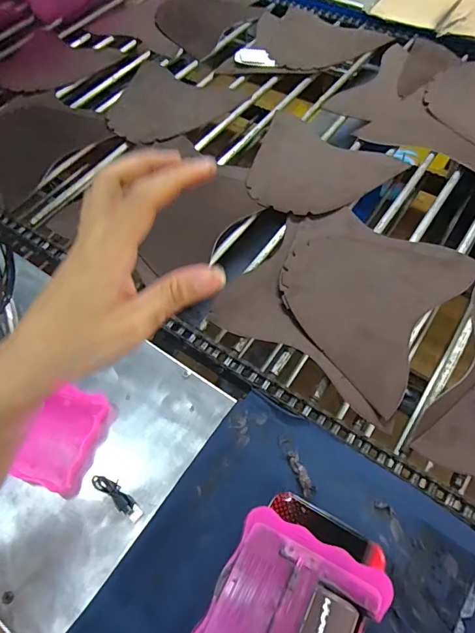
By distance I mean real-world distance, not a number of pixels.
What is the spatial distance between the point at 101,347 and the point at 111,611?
30.9cm

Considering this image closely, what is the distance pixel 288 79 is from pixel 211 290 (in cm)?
76.1

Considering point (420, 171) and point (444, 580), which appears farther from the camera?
point (420, 171)

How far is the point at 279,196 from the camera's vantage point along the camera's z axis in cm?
66.9

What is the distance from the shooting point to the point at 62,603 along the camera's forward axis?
15.76 inches

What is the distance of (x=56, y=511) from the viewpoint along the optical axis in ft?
1.461

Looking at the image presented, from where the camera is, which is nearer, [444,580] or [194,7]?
[444,580]

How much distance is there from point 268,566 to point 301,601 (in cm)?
2.9

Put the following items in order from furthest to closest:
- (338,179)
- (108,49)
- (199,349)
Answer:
(108,49), (338,179), (199,349)

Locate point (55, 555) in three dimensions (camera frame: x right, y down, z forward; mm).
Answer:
(-180, 236, 423)

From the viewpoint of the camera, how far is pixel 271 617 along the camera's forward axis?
28.0 centimetres

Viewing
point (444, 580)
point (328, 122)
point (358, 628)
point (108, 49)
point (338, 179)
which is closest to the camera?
point (358, 628)

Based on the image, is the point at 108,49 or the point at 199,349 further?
the point at 108,49

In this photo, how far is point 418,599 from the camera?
0.384 m

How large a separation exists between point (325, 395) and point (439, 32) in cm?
80.8

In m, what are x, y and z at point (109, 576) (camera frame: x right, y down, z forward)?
(-0.122, 0.247, 0.407)

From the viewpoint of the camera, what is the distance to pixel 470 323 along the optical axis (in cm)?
54.7

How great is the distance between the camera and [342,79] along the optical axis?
0.830 meters

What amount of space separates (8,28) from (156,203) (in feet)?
3.750

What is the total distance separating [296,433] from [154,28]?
3.075 ft

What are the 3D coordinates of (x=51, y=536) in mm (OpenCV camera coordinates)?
(-188, 222, 432)

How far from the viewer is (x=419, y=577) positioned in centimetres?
39.2

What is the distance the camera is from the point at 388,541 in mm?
406
